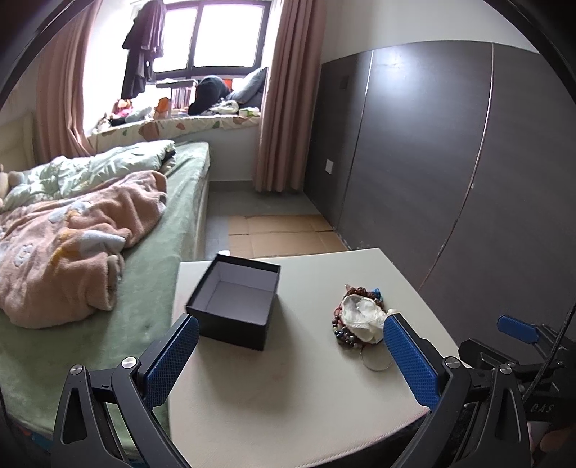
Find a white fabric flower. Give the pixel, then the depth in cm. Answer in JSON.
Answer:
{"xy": [362, 317], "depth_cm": 28.1}

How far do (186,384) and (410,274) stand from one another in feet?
2.815

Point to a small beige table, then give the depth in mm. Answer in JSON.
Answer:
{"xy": [288, 396], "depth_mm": 219}

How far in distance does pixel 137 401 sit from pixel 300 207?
1.665 m

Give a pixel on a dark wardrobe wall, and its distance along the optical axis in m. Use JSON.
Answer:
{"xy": [450, 162], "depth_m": 0.559}

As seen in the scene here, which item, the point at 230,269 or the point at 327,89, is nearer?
the point at 230,269

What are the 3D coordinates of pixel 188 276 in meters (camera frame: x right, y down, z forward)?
(-0.176, 0.046, 0.355)

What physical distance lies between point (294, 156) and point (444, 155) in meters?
1.252

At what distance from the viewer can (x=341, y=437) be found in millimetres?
175

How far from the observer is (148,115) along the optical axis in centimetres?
158.7

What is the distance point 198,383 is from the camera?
0.695 ft

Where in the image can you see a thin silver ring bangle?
(376, 360)

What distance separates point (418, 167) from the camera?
0.707 meters

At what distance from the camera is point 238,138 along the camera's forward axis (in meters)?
1.541

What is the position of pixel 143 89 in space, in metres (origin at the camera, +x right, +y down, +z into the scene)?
(-1.426, -1.568, 1.358)

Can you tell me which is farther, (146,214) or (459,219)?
(459,219)

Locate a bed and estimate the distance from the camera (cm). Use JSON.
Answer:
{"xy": [151, 274], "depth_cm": 34.4}

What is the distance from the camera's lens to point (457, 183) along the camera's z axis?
55.1cm

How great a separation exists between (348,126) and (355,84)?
28.1 cm

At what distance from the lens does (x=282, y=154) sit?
1.565 m

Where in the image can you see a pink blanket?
[72, 245]

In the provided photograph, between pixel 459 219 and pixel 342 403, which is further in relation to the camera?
pixel 459 219

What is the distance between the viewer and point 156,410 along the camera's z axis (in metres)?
0.169
